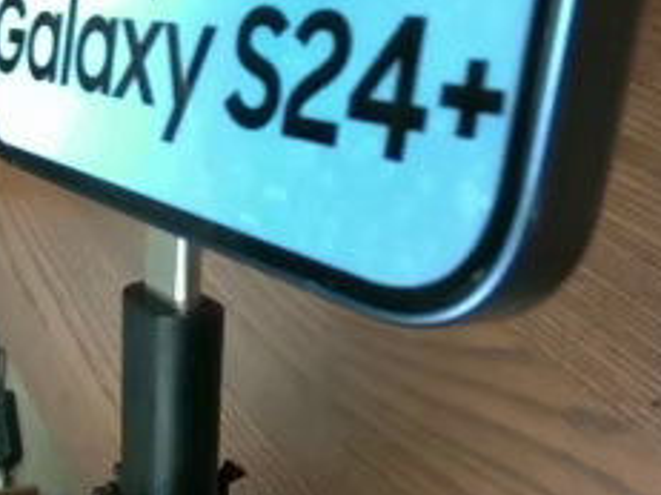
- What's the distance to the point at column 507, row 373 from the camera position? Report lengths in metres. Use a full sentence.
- The camera is separated from the point at column 507, row 373 by 0.391 m.
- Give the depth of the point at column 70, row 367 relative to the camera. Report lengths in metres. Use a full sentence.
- In camera coordinates, the point at column 70, row 367 has a depth of 0.657 m.
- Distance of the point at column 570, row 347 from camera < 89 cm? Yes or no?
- Yes.
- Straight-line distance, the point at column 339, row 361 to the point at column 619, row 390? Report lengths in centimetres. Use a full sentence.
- The point at column 339, row 361 and the point at column 619, row 390 sit about 14.4 cm from each other.
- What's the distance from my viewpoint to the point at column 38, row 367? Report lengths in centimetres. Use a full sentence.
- The camera is separated from the point at column 38, row 367 by 69.1 cm.
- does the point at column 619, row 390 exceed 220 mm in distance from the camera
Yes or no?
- Yes.
